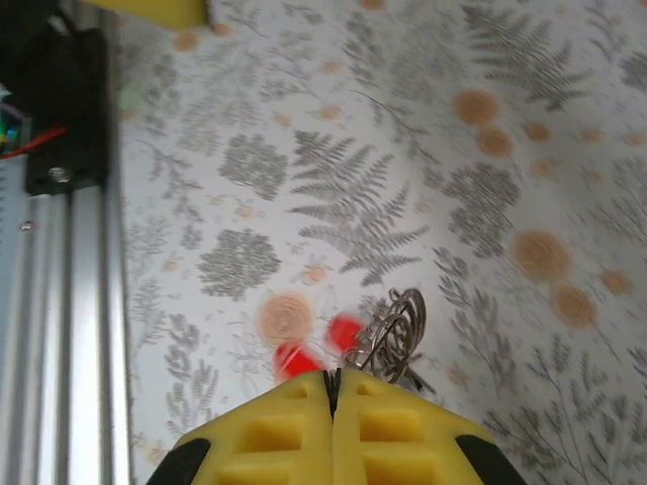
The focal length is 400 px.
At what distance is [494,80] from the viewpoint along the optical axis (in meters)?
0.365

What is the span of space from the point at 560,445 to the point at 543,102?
10.95 inches

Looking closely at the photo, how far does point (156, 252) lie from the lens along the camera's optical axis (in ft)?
1.026

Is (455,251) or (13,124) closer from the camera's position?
(455,251)

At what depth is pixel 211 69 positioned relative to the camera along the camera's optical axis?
393mm

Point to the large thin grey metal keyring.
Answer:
(396, 328)

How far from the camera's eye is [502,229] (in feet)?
0.992

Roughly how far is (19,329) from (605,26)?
0.584m

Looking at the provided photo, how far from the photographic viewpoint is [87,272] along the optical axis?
1.020ft

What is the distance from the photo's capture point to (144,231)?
1.053ft

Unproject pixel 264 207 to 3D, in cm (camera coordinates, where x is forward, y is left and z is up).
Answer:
(32.4, 5.1, 2.8)

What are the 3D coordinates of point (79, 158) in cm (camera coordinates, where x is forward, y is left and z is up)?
(34.5, 21.8, 7.4)

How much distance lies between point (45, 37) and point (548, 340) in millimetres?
432

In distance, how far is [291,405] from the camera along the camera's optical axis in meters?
0.074

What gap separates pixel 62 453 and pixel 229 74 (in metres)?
0.342

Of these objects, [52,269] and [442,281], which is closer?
[442,281]

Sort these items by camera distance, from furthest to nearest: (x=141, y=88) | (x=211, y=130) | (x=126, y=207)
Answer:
(x=141, y=88) > (x=211, y=130) > (x=126, y=207)

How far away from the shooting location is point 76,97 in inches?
13.62
